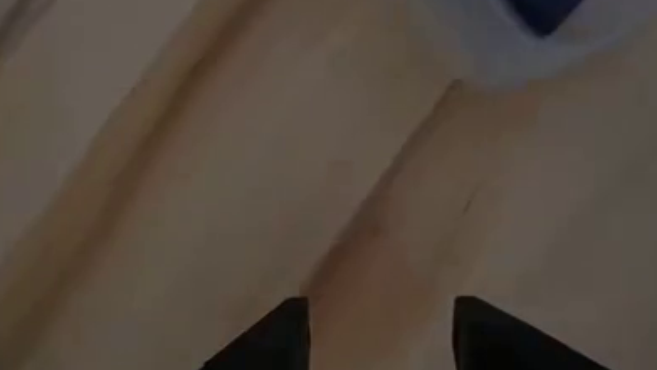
The estimated depth of the spot at <99, 369> from the camera is 7.6 inches.
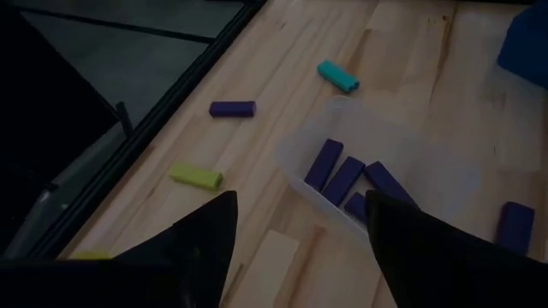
The estimated depth of the spot at <491, 148> from the camera is 13.9 inches.
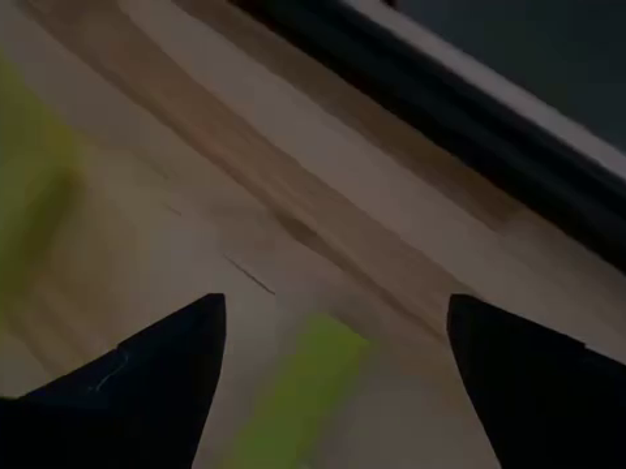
The estimated depth of the spot at <390, 384> from the camera is 6.4 inches.
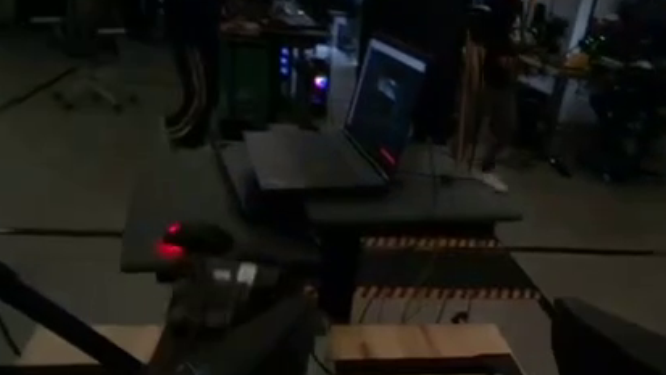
The estimated depth of the spot at <134, 166> from the camera is 143.3 inches.
